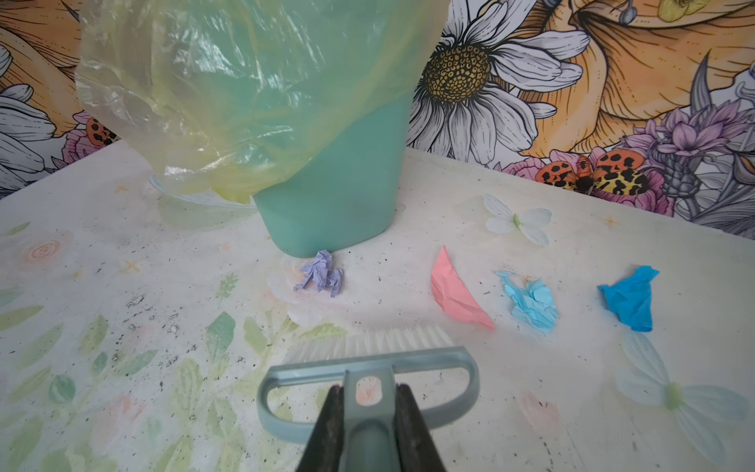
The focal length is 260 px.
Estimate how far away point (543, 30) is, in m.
0.354
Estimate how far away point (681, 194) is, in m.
0.406
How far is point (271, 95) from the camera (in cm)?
14.8
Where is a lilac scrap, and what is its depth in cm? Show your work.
Location: (318, 272)
Edge pixels: (301, 268), (342, 276)
Size in pixels = sqrt((342 - 301)^2 + (276 - 268)^2) = 42 px
True size ≈ 5.2 cm
Distance = focal length * true size / size in pixels = 260 * 5.2 / 42 = 32.2 cm
